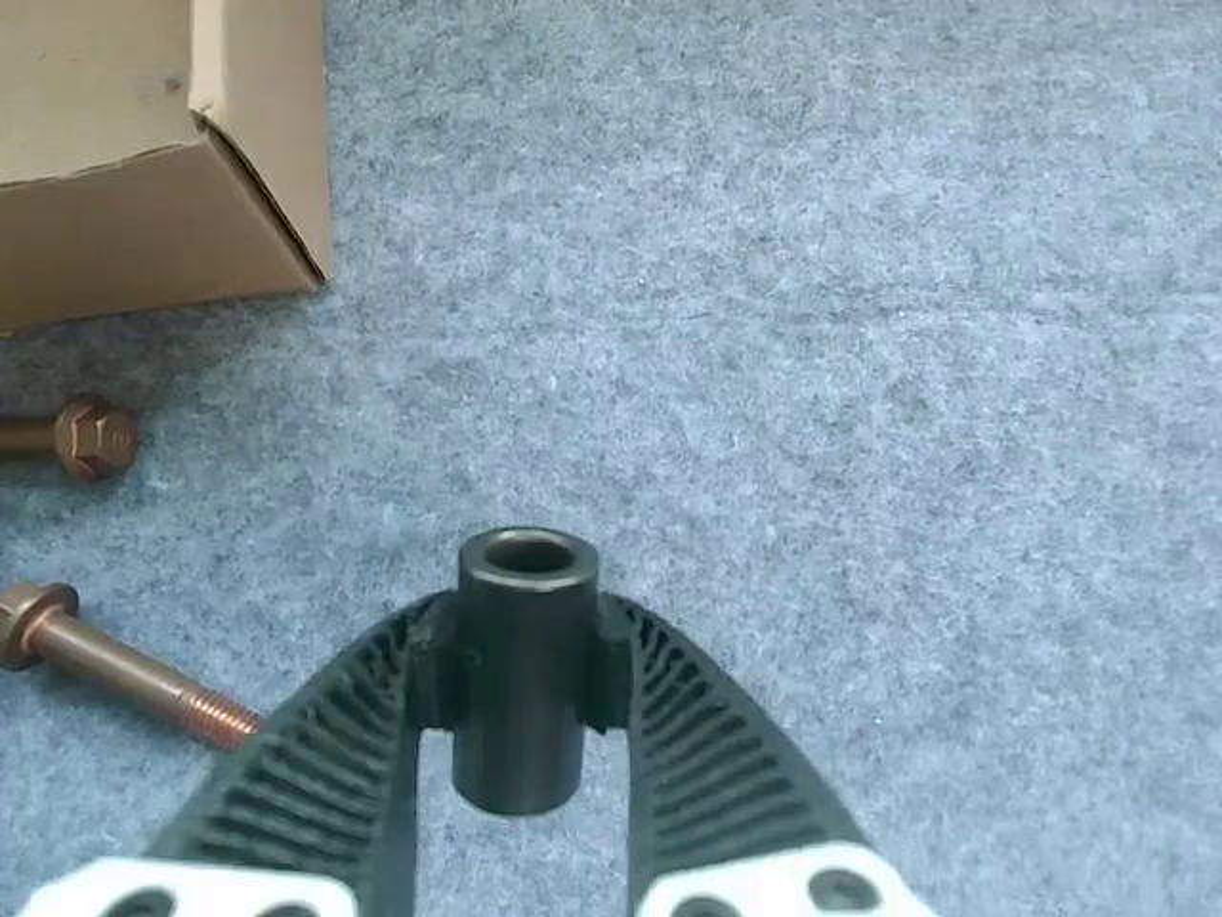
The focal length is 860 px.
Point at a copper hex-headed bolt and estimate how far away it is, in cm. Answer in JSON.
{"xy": [90, 438], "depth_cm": 19.9}
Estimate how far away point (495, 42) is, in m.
0.239
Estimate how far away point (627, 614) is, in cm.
12.2
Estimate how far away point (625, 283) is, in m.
0.219
